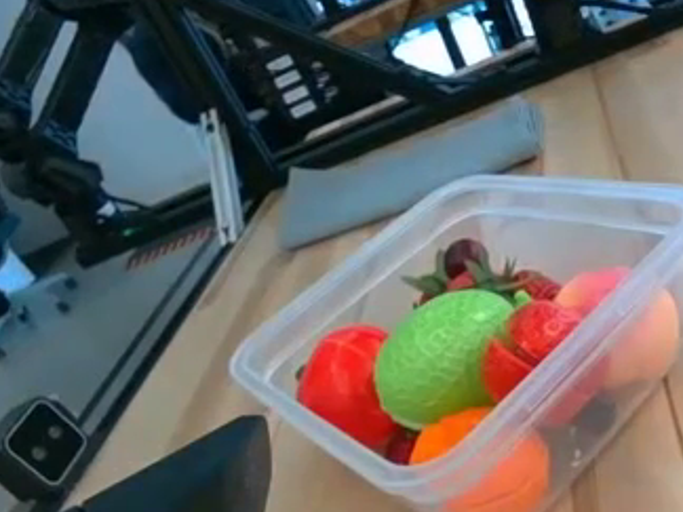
- Measure the sideways offset of the red toy strawberry located at [336, 392] from the jaws. Tell me briefly.
- Looks like 58 mm left.
- what's the side-to-side gap from the fingers to the green fruit located at [426, 376]
Tell me briefly.
- Just about 18 mm left.
- Robot, how far forward along the tool axis is the red toy strawberry located at [336, 392] from your fingertips? Tell me briefly.
- 177 mm.
- How far does the green fruit located at [426, 376] lie from the point of view of this shot? Tell me briefly.
- Estimated at 275 mm.
